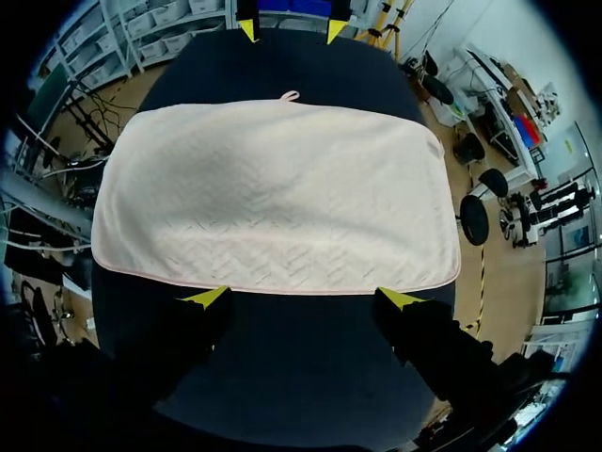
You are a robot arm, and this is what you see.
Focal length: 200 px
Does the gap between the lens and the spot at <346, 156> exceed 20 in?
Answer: no
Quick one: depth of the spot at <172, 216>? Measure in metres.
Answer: About 0.242 m from the camera.
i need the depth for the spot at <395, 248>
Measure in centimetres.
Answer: It's about 28.2 cm away.
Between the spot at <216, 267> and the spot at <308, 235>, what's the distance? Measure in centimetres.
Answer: The distance is about 13.0 cm.
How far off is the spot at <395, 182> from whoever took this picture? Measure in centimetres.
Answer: About 31.0 cm from the camera.
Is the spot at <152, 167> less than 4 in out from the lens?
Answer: no
